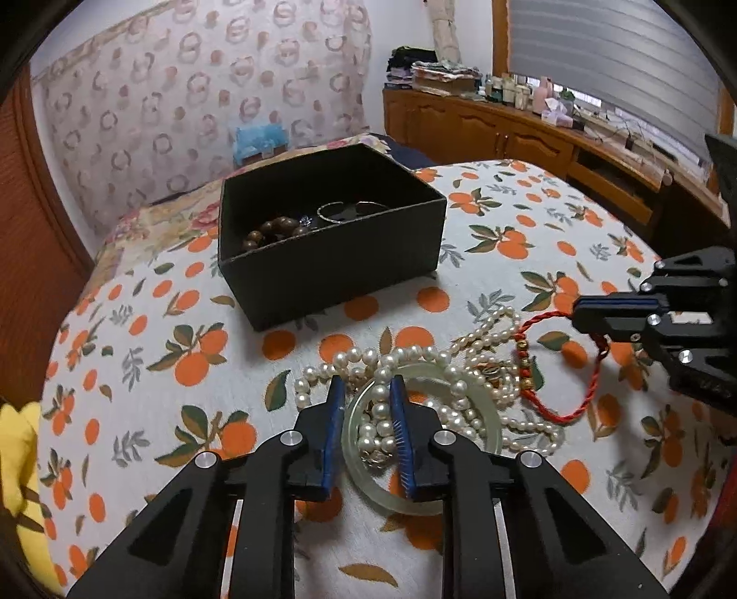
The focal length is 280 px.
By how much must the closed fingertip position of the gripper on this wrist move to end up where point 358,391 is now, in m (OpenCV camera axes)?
(-0.004, 0.000, -0.008)

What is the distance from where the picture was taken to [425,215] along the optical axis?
5.90 inches

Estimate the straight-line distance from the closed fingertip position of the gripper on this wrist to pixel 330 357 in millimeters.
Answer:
32

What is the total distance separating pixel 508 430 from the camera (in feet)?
0.393

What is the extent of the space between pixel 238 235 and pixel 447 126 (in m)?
1.684

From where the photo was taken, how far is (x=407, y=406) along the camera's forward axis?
9.4 cm

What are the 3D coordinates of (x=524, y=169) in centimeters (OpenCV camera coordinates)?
(22.3, -20.6, 32.3)

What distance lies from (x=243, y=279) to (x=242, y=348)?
48 mm

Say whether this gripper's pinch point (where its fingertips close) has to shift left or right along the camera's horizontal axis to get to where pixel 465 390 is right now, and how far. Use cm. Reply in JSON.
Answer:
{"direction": "right", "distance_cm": 4.3}

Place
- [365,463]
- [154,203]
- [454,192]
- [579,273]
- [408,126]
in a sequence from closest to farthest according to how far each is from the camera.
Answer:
[365,463], [579,273], [454,192], [154,203], [408,126]

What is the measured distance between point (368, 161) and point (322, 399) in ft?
0.642

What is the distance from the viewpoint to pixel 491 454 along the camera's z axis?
72 mm

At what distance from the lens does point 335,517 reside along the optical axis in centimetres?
9.9

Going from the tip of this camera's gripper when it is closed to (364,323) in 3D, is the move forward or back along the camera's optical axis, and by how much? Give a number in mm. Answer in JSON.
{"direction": "forward", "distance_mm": 35}

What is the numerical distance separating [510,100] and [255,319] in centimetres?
185.4

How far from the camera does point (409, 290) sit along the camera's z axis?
18.1 centimetres

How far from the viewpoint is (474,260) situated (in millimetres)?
198

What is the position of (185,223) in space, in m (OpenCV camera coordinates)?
(-0.691, -0.340, 0.869)

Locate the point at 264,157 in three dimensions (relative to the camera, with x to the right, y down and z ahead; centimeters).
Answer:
(-65.9, -99.3, 151.8)

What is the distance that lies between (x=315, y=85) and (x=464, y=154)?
44.01 inches

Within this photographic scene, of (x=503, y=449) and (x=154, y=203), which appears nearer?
(x=503, y=449)

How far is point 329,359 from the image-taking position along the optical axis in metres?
0.151

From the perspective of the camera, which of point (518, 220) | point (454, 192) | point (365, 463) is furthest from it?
point (454, 192)

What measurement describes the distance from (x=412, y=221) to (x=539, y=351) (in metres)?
0.107

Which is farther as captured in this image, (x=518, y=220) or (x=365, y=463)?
(x=518, y=220)

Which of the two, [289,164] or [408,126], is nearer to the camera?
[289,164]

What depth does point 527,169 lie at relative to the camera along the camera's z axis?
12.87 inches
